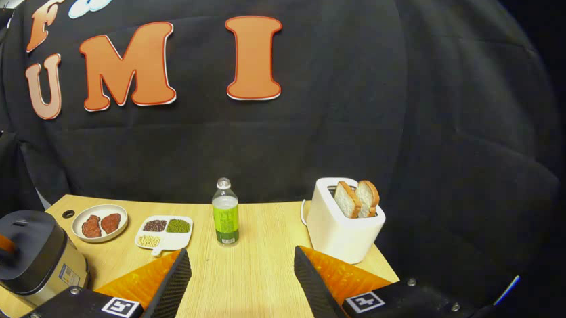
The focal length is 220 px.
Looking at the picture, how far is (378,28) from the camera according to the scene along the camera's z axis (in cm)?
60.6

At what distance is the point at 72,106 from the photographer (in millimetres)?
474

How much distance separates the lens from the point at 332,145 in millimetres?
742

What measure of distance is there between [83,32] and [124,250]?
83.5 centimetres

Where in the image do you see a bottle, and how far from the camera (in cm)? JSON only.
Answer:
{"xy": [225, 221], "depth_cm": 48.3}

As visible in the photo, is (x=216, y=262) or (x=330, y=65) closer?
(x=216, y=262)

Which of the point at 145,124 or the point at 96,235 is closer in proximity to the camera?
the point at 96,235

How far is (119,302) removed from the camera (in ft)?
0.172

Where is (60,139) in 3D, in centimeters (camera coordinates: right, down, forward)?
(-85.6, -8.7, 50.5)

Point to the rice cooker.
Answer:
(28, 253)

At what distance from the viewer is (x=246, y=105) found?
63.3 centimetres

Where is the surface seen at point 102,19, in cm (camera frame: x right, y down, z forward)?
(-55.6, -53.7, 37.3)

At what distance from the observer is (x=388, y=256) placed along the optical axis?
2.534ft

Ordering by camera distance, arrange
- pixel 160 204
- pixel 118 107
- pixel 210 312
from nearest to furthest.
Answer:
1. pixel 210 312
2. pixel 118 107
3. pixel 160 204

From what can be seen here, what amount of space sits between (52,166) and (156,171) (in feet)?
1.799

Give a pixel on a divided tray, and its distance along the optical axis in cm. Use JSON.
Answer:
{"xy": [165, 231], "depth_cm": 52.3}

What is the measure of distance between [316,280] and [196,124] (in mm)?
629

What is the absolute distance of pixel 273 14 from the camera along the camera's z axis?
53.0 centimetres

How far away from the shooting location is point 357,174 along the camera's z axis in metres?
0.814

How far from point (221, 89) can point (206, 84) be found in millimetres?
49

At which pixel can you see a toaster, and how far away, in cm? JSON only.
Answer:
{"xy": [342, 220], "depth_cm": 40.4}
